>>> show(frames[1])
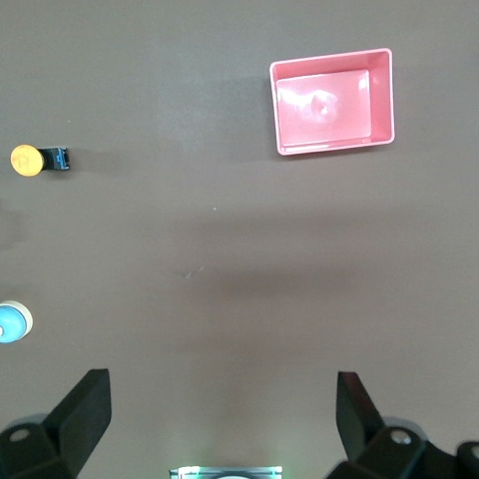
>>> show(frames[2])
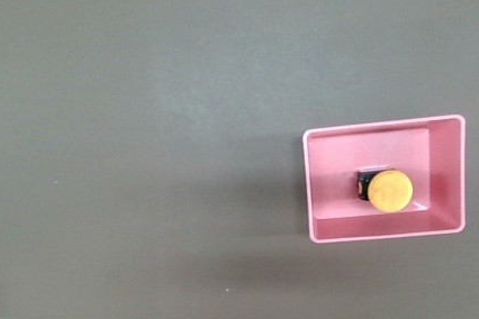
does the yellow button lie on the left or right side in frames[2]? right
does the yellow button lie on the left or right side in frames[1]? left
